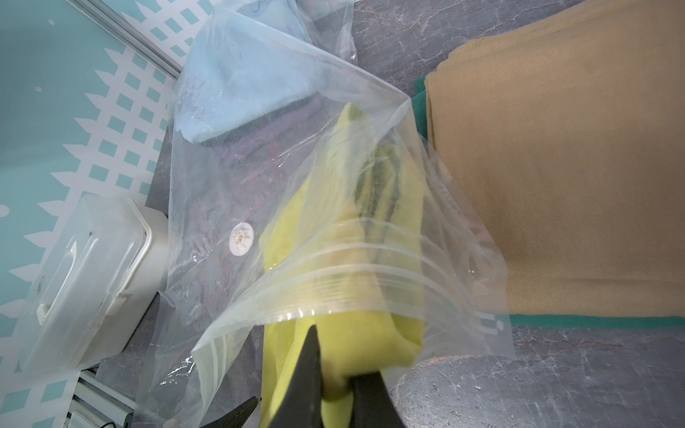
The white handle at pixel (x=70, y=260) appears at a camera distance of 38.4 centimeters.
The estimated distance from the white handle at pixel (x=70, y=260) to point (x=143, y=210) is 12.5 centimeters.
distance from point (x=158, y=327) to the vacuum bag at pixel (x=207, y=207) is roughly 22.6 centimeters
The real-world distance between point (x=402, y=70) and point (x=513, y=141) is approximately 21.9 centimeters.
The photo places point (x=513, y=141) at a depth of 22.4 centimeters.
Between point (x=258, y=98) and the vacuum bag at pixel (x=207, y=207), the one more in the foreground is point (x=258, y=98).
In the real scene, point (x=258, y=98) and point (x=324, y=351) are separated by 39.0 centimeters, point to point.
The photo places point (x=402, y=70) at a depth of 37.8 centimeters.
